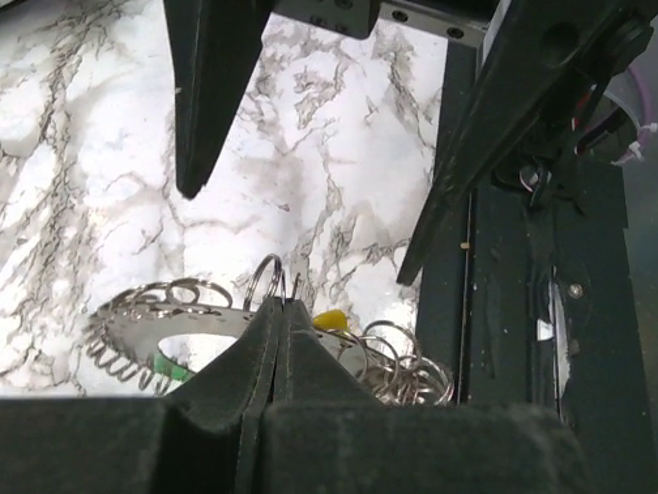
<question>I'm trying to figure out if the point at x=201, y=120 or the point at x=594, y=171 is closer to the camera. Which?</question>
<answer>The point at x=201, y=120</answer>
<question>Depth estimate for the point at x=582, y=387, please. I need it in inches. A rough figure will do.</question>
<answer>14 inches</answer>
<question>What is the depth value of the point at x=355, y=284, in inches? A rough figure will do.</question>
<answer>14 inches</answer>
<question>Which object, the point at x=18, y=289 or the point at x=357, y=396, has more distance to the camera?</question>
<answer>The point at x=18, y=289</answer>
